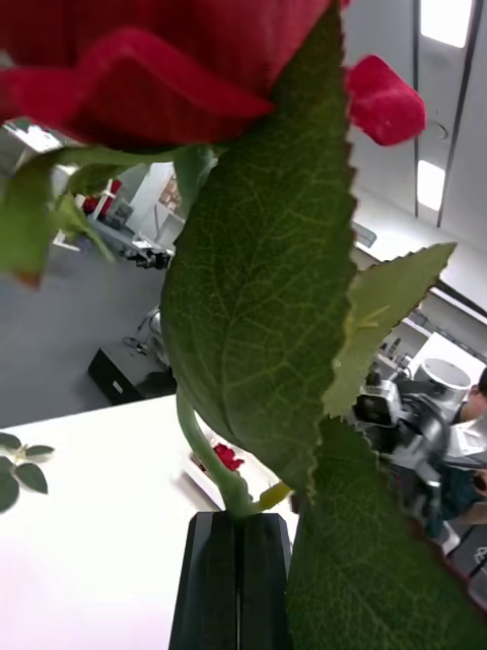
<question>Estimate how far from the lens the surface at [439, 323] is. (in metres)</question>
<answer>5.115</answer>
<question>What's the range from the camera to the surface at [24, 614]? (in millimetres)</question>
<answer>425</answer>
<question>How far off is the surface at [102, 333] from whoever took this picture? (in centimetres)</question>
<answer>308.3</answer>
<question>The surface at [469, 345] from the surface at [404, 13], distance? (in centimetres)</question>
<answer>382.1</answer>
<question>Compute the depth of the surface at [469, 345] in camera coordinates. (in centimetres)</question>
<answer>497.1</answer>
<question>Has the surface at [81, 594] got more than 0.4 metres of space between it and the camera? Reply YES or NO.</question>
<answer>YES</answer>
